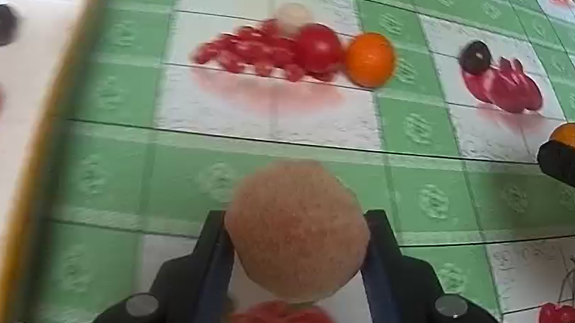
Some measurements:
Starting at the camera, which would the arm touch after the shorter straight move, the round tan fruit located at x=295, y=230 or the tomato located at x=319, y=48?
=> The round tan fruit.
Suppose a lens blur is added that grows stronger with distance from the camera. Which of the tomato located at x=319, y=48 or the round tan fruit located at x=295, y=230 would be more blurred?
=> The tomato.
